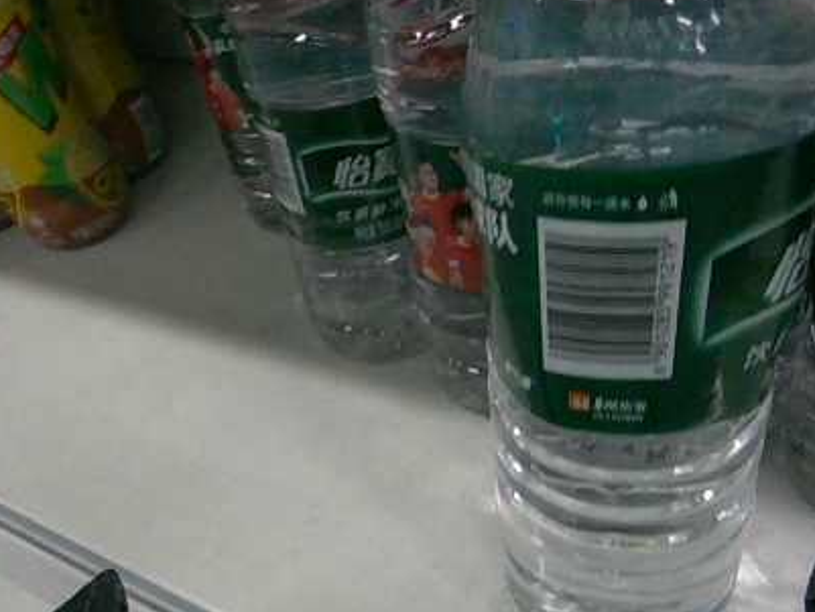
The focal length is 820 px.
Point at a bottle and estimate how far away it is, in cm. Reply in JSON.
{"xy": [649, 86], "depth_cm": 11.4}
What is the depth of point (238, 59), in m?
0.27
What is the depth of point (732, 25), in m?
0.11
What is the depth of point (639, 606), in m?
0.20
